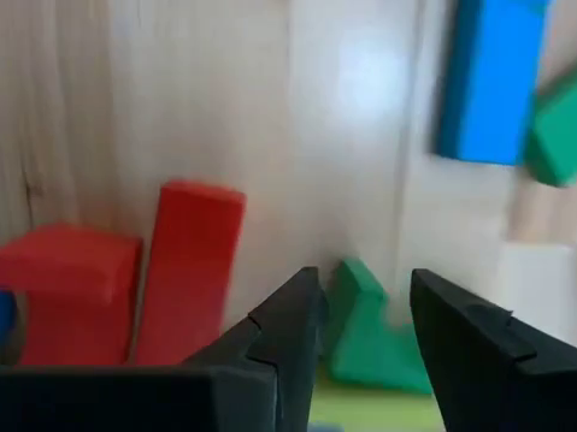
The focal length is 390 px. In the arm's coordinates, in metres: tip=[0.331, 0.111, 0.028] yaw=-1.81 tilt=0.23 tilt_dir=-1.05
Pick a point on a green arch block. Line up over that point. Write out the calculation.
Green arch block: pixel (364, 333)
Spot straight below the gripper: (348, 256)
Offset right in the picture ≈ 0.002 m
Offset up in the picture ≈ -0.020 m
Picture right, in the arm's axes = (cos(yaw), sin(yaw)) = (cos(-1.81), sin(-1.81)) = (-0.237, -0.972)
Picture up, in the arm's axes = (-sin(yaw), cos(yaw)) = (0.972, -0.237)
Move = offset right · picture right + offset up · picture up = 0.002 · (-0.237, -0.972) + (-0.020) · (0.972, -0.237) = (-0.020, 0.003) m
Goal = tip + move = (0.331, 0.111) + (-0.020, 0.003) = (0.311, 0.114) m
Length of the move = √((-0.020)² + 0.003²) = 0.02022 m
Lined up to begin with (within 0.02 m)? 0.02022 ≥ 0.02, so no
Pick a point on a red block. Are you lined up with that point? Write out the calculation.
Red block: pixel (60, 288)
Spot straight below the gripper: (348, 256)
Offset right in the picture ≈ -0.080 m
Offset up in the picture ≈ 0.002 m
Picture right, in the arm's axes = (cos(yaw), sin(yaw)) = (cos(-1.81), sin(-1.81)) = (-0.237, -0.972)
Picture up, in the arm's axes = (-sin(yaw), cos(yaw)) = (0.972, -0.237)
Move = offset right · picture right + offset up · picture up = -0.080 · (-0.237, -0.972) + 0.002 · (0.972, -0.237) = (0.021, 0.077) m
Goal = tip + move = (0.331, 0.111) + (0.021, 0.077) = (0.352, 0.188) m
Length of the move = √(0.021² + 0.077²) = 0.080 m
Lined up (within 0.02 m)? 0.080 ≥ 0.02, so no
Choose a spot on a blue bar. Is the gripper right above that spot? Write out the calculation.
Blue bar: pixel (488, 77)
Spot straight below the gripper: (348, 256)
Offset right in the picture ≈ 0.041 m
Offset up in the picture ≈ 0.058 m
Picture right, in the arm's axes = (cos(yaw), sin(yaw)) = (cos(-1.81), sin(-1.81)) = (-0.237, -0.972)
Picture up, in the arm's axes = (-sin(yaw), cos(yaw)) = (0.972, -0.237)
Move = offset right · picture right + offset up · picture up = 0.041 · (-0.237, -0.972) + 0.058 · (0.972, -0.237) = (0.047, -0.054) m
Goal = tip + move = (0.331, 0.111) + (0.047, -0.054) = (0.378, 0.057) m
Length of the move = √(0.047² + (-0.054)²) = 0.072 m
Lined up (within 0.02 m)? 0.072 ≥ 0.02, so no
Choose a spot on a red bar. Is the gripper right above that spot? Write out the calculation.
Red bar: pixel (187, 288)
Spot straight below the gripper: (348, 256)
Offset right in the picture ≈ -0.052 m
Offset up in the picture ≈ -0.005 m
Picture right, in the arm's axes = (cos(yaw), sin(yaw)) = (cos(-1.81), sin(-1.81)) = (-0.237, -0.972)
Picture up, in the arm's axes = (-sin(yaw), cos(yaw)) = (0.972, -0.237)
Move = offset right · picture right + offset up · picture up = -0.052 · (-0.237, -0.972) + (-0.005) · (0.972, -0.237) = (0.007, 0.052) m
Goal = tip + move = (0.331, 0.111) + (0.007, 0.052) = (0.338, 0.163) m
Length of the move = √(0.007² + 0.052²) = 0.052 m
Lined up (within 0.02 m)? 0.052 ≥ 0.02, so no
